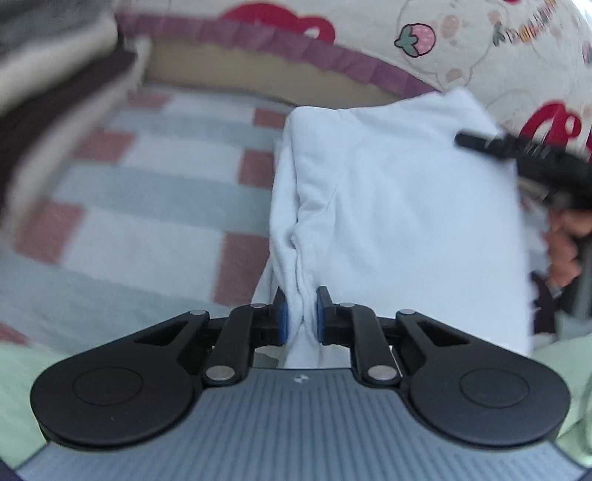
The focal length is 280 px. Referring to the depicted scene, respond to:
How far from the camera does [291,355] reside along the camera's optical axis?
0.126 m

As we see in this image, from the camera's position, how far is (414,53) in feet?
1.217

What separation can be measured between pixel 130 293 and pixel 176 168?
0.149 meters

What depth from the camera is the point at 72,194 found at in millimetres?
202

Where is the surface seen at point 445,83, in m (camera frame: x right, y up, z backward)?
(0.270, 0.272, -0.404)

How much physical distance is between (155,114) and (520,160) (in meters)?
0.447

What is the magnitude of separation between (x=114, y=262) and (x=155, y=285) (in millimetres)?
41

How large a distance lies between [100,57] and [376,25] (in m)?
0.410

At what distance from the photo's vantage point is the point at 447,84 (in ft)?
1.327

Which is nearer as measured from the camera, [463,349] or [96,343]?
[463,349]

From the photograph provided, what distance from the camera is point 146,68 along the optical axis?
0.365 meters

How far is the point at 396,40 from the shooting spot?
358 mm

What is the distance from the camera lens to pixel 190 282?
190 mm

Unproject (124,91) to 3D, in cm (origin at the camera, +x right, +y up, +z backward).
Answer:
(-26.2, 20.8, -31.3)

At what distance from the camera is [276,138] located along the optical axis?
355 millimetres

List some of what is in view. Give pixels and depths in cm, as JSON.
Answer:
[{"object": "checked bed cover", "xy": [155, 178], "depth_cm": 24.9}]

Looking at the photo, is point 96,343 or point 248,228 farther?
point 248,228

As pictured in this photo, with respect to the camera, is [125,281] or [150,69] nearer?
[125,281]
